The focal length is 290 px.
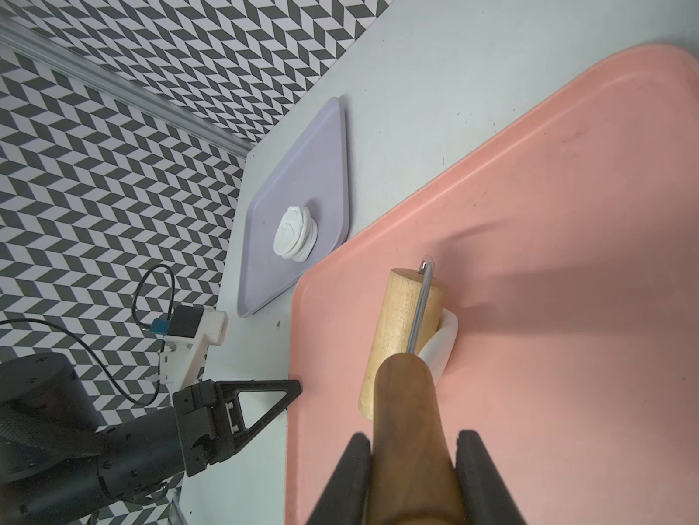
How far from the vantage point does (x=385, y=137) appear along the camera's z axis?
0.318 meters

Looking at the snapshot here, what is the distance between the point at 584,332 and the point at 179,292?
772 mm

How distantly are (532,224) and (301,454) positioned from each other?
29.8cm

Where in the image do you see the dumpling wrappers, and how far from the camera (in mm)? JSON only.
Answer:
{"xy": [294, 233], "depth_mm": 386}

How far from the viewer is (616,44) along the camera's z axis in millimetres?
158

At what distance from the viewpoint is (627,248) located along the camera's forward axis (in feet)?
0.427

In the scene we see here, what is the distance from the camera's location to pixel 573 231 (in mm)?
152

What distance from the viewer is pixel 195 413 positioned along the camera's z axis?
0.289 m

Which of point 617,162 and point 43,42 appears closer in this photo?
point 617,162

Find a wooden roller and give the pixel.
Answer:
(404, 336)

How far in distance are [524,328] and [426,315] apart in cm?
6.0

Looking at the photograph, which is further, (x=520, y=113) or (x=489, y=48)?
(x=489, y=48)

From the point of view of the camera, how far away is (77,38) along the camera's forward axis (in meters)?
0.584

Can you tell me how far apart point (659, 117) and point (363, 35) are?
0.392 meters

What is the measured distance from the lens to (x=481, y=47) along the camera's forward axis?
0.795ft

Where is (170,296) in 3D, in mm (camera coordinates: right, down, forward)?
(-390, 73, 719)

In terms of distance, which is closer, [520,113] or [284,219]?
[520,113]

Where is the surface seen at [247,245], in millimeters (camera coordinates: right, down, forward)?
(-182, -27, 576)

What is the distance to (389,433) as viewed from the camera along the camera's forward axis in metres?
0.078
